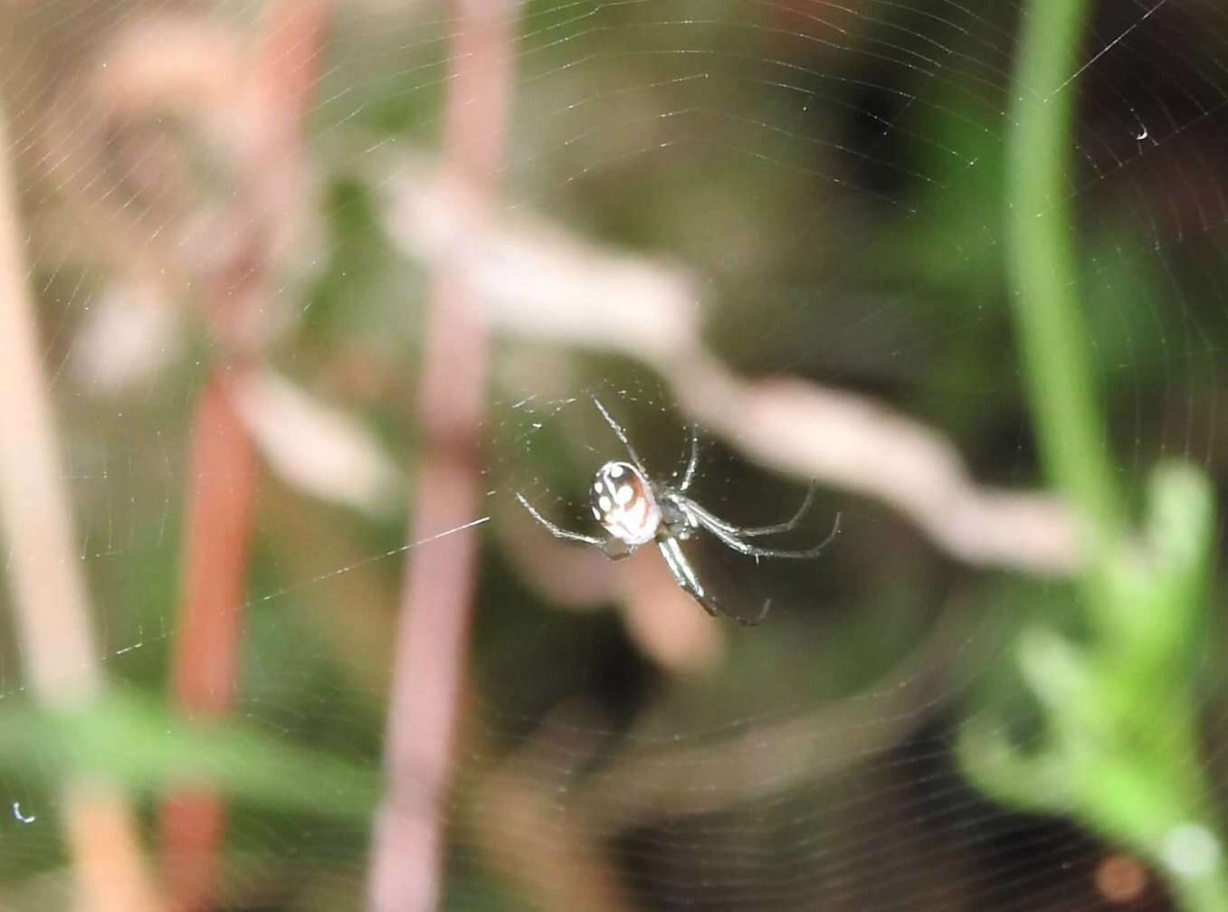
(1) I want to know how far the dry twig at [712, 394] is from the spider at [668, 520].
Solution: 0.9 cm
(2) Find the depth of the spider.
1. 6.6 cm
2. 4.5 cm
3. 9.7 cm
Solution: 3
(3) Give me the depth of the dry twig at [712, 394].
1. 19.8 cm
2. 13.4 cm
3. 9.1 cm
4. 29.2 cm
Solution: 3
(4) Looking at this photo, what's the depth of the spot at [859, 52]?
1. 5.3 cm
2. 8.9 cm
Solution: 2
